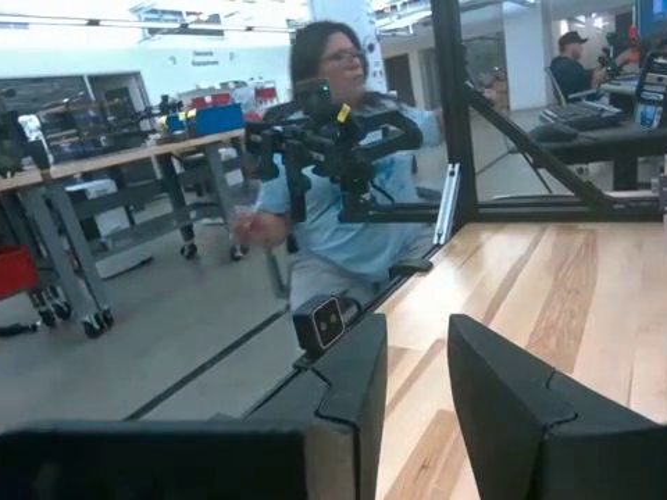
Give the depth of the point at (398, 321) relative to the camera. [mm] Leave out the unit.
508
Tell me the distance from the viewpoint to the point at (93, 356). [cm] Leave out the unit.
241.4
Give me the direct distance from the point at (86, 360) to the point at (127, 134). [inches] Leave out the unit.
67.2
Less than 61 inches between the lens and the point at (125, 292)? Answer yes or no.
no
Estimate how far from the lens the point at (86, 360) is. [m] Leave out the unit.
2.378
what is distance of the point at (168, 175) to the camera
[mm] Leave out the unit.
3420
